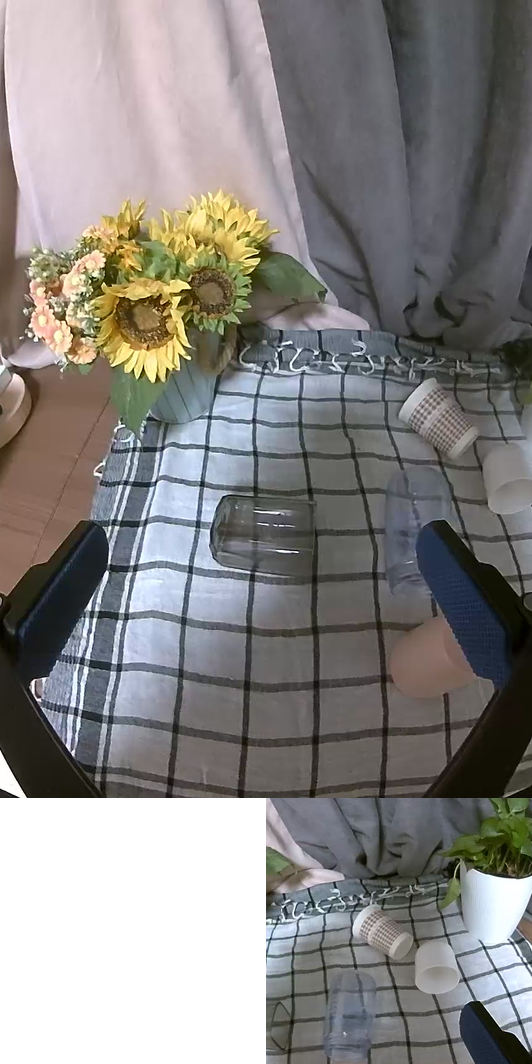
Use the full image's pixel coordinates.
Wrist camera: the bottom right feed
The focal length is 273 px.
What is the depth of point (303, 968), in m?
0.499
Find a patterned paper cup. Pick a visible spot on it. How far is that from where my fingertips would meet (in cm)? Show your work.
Where the fingertips would meet: at (362, 1005), depth ~ 12.9 cm
Patterned paper cup: at (382, 931), depth ~ 46.2 cm
Ahead = object depth - fingertip depth = 46.2 - 12.9 = 33.3 cm
Right of the fingertips ~ 3.6 cm
Down from the fingertips ~ -3.5 cm
Straight-line distance = sqrt(ahead**2 + right**2 + down**2) = sqrt(33.3**2 + 3.6**2 + (-3.5)**2) = 33.7 cm
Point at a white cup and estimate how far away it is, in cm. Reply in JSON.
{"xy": [436, 967], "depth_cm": 37.8}
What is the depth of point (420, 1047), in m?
0.354
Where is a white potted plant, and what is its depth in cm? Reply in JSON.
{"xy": [497, 891], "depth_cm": 38.4}
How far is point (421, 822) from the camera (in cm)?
46.2
